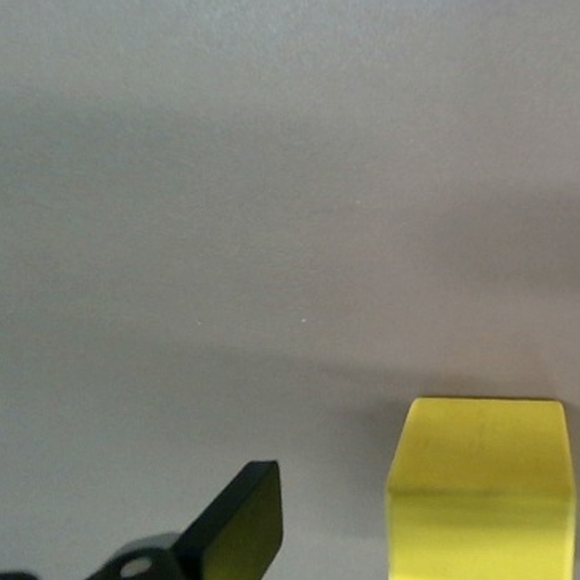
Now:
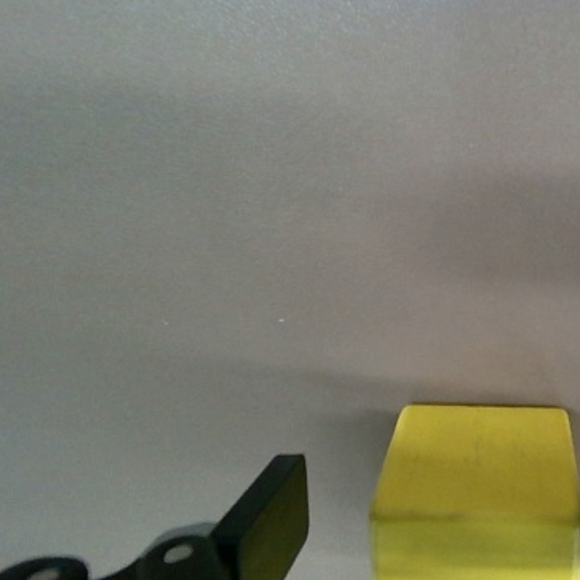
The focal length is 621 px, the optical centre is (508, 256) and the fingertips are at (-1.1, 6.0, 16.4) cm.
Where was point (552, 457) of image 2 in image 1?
[548, 442]
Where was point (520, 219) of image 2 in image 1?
[520, 229]
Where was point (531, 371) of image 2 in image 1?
[530, 367]
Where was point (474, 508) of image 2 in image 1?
[480, 485]
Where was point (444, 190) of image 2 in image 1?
[451, 203]
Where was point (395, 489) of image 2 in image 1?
[408, 469]
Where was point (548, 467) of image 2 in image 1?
[545, 450]
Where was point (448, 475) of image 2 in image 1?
[455, 457]
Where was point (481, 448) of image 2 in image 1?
[485, 434]
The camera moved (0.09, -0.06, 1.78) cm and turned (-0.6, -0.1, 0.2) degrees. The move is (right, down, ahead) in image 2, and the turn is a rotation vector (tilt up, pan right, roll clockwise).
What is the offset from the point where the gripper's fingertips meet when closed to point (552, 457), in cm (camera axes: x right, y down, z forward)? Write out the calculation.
In image 1: (548, 442)
Lens distortion: small
Corrected for the turn = (548, 442) rotated by (0.6, 0.1, -0.2) degrees = (550, 435)
Disparity in y = 435 − 457 = -22 px
Pixels from centre = 435 − 256 = 179 px
Depth = (focal length × move down − pixels from centre × move ahead) ÷ disparity = (621 × (-0.06) − 179 × 1.78) ÷ (-22) = (-37.26 − 318.62) ÷ (-22) = -355.88 ÷ (-22) = 16.2 cm
Right of the camera = (x − centre x) × depth ÷ focal length = (552 − 508) × 16.2 ÷ 621 = 1.1 cm
Down from the camera = (y − centre y) × depth ÷ focal length = (457 − 256) × 16.2 ÷ 621 = 5.2 cm
From the fingertips = (right, down, depth) − fingertips = (1.1, 5.2, 16.2) − (-1.1, 6.0, 16.4) = (2.2, -0.8, -0.2) cm
If I closed now, would that point be between the fingertips? maybe
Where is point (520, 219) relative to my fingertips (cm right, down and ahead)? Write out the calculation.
In image 1: (520, 229)
Lens distortion: small
Corrected for the turn = (520, 229) rotated by (0.6, 0.1, -0.2) degrees = (521, 222)
Disparity in y = 222 − 219 = 3 px, too small to triangulate
Estimated depth ≈ 16.9 cm
Right of the camera = (x − centre x) × depth ÷ focal length = (520 − 508) × 16.9 ÷ 621 = 0.3 cm
Down from the camera = (y − centre y) × depth ÷ focal length = (219 − 256) × 16.9 ÷ 621 = -1.0 cm
From the fingertips = (right, down, depth) − fingertips = (0.3, -1.0, 16.9) − (-1.1, 6.0, 16.4) = (1.4, -7.0, 0.5) cm
If I closed now, would that point be between the fingertips? no
